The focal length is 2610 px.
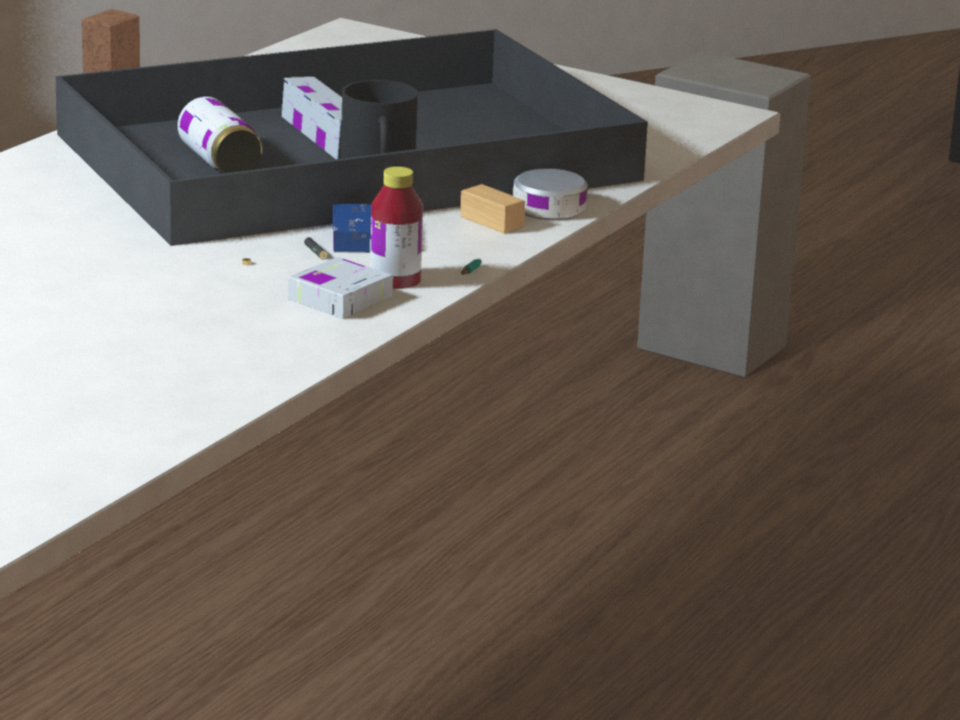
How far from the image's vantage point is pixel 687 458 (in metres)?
4.561

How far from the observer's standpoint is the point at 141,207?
294.9 cm

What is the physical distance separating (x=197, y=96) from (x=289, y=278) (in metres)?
0.597

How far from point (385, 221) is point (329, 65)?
2.032 ft

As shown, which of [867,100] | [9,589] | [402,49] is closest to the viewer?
[9,589]

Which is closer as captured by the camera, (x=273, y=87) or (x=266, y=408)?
(x=266, y=408)

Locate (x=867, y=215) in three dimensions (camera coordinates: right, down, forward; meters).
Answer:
(0.847, -0.316, 5.712)

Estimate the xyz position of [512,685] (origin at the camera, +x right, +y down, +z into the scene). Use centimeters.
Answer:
(4.8, 47.8, 383.8)

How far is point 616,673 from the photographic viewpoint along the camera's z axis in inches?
152.78

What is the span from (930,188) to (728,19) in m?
1.008

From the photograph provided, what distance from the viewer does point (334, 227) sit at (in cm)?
287.8

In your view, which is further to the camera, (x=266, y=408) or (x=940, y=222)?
(x=940, y=222)

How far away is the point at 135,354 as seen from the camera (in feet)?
8.551

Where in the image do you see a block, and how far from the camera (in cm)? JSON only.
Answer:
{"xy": [492, 208], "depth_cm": 295.2}

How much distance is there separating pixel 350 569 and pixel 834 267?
166.9 cm

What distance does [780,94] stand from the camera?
470.3cm

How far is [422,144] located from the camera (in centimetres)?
321.2

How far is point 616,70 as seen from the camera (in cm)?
657.6
